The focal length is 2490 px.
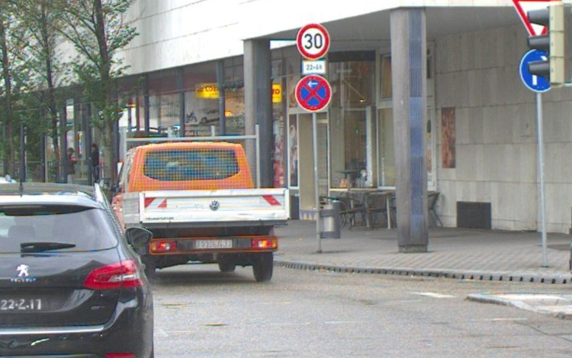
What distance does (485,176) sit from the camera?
4829 centimetres

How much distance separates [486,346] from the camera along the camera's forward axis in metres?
21.4

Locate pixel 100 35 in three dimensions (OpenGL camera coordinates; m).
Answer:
(-4.81, 3.69, -64.45)

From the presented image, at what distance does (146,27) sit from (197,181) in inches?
1189

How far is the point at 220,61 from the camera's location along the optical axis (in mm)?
59401

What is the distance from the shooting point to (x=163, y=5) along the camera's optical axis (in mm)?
65669

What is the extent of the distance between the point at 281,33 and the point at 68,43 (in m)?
25.4

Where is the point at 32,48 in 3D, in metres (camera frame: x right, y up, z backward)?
(-8.11, 4.15, -79.29)

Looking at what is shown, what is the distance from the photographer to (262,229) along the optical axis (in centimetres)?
3426

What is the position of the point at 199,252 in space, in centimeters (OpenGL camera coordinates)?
(-114, -96, -3266)

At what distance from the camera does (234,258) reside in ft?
112

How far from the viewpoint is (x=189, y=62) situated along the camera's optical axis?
62.9 meters

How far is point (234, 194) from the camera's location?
107ft

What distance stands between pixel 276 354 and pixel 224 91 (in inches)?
1795

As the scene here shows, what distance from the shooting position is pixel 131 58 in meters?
64.7
